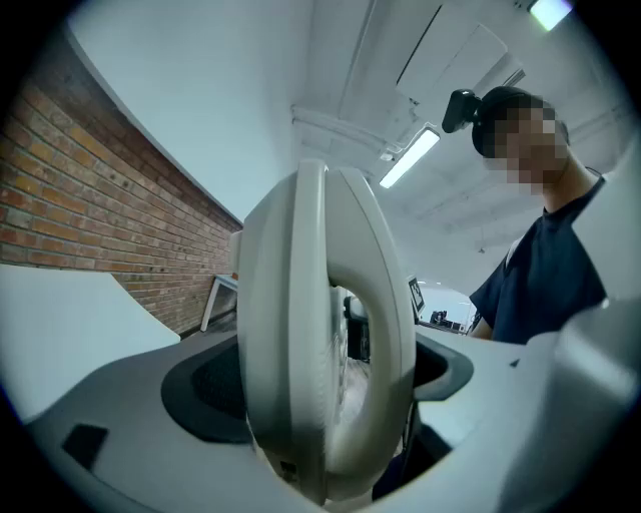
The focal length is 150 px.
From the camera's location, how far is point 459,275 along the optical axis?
3.749 meters

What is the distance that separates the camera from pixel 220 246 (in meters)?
1.503

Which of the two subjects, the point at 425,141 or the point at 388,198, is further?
the point at 388,198

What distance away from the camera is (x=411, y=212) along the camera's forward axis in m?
3.333

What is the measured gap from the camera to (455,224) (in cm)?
293.0

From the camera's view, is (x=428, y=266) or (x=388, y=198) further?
(x=428, y=266)

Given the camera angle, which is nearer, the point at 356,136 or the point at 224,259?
the point at 356,136

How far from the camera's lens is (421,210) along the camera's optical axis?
120.67 inches

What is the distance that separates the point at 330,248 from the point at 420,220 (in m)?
4.304

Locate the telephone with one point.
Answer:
[321, 342]

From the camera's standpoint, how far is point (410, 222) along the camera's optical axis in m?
3.487

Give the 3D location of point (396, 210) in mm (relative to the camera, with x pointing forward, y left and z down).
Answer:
(3426, -1803, -1080)

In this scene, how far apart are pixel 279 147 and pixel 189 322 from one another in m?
2.228

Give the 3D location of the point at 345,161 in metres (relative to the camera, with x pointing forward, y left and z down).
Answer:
(2.270, -0.373, -1.547)

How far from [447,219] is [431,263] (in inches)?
52.09

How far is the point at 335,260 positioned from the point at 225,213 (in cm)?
168.1

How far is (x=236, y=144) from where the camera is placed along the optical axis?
890mm

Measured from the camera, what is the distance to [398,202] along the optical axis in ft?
10.407
